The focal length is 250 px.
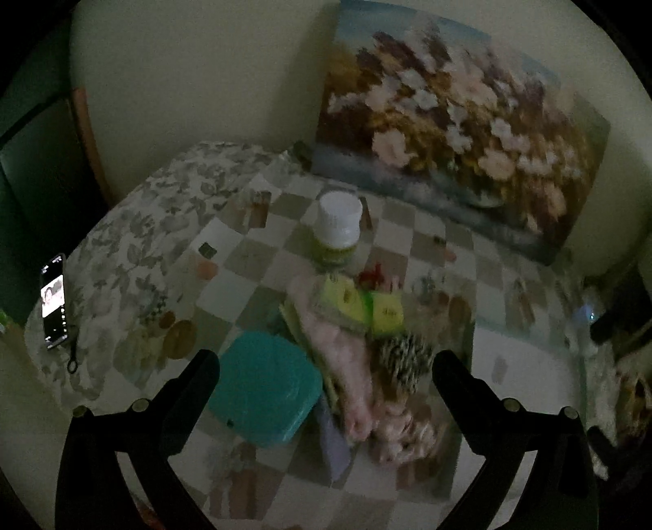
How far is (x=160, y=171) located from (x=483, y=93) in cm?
73.0

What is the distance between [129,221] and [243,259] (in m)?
0.296

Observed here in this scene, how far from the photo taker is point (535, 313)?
0.333 m

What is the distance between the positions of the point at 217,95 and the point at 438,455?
2.811 feet

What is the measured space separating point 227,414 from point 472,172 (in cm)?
51.6

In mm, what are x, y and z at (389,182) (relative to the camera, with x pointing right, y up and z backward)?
(127, 194, -456)

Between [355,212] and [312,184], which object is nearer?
[355,212]

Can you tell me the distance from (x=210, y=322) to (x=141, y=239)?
23.6 centimetres

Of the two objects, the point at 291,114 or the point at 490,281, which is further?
the point at 291,114

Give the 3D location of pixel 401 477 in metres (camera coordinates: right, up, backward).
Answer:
(0.083, -0.214, -0.201)

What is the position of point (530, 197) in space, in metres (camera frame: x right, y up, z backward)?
(0.412, 0.167, -0.354)

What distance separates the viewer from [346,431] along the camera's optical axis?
0.663ft

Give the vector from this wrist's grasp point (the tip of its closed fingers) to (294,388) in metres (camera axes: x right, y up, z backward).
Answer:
(-0.022, -0.046, -0.044)

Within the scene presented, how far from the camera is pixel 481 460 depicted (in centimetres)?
20.2

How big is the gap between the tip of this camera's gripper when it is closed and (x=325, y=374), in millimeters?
102

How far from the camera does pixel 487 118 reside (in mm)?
306

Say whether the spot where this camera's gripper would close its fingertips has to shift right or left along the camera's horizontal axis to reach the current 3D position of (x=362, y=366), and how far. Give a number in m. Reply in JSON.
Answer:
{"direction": "right", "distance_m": 0.038}

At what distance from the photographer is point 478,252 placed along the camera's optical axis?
0.402 metres

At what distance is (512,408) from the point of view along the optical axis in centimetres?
5.9

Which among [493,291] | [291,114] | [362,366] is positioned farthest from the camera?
[291,114]

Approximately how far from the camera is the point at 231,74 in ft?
1.433

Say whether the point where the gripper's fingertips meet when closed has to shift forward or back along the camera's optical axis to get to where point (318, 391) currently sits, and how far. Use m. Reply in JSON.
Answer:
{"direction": "forward", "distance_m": 0.051}

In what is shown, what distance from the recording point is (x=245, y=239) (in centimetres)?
36.8

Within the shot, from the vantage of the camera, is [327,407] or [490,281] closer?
[327,407]

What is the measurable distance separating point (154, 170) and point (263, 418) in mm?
1008

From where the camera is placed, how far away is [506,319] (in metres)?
0.324

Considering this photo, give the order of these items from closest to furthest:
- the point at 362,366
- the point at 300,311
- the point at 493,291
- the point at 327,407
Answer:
the point at 327,407, the point at 362,366, the point at 300,311, the point at 493,291
